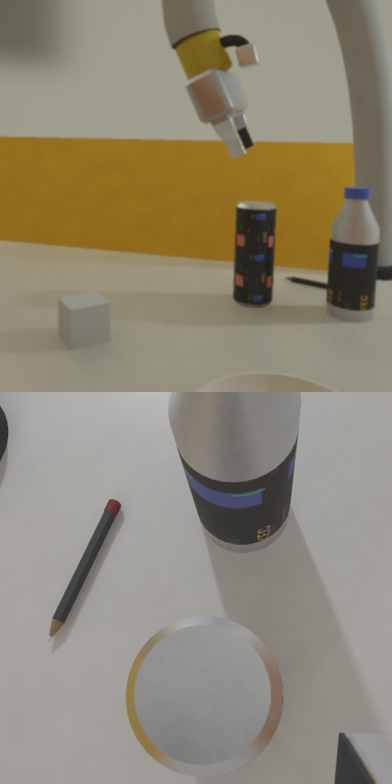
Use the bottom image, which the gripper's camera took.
Operator: Which direction and how far sideways to align the fingertips with the can at column 204, row 696? A rough figure will do.
Robot: right: 11 mm
Operator: how far do the fingers have to go forward to get to the bottle at column 238, row 461
A rough figure will do.
Robot: approx. 126 mm
Operator: Estimate the gripper-frame move that brings the fingertips to the pencil at column 84, row 566. A rough figure will do.
Robot: left: 65 mm, up: 12 mm and forward: 226 mm
Operator: gripper to the bottle at column 238, row 461: go left or go right?
Robot: right
Operator: Along the gripper's pointing direction, would the can at column 204, row 696 lie beyond a 50 mm advance? True or false?
Robot: true
Operator: Please report the up or down distance, in the wrist camera image, between the gripper's pointing line and the bottle at column 238, row 461. A rough figure will do.
Robot: up: 68 mm
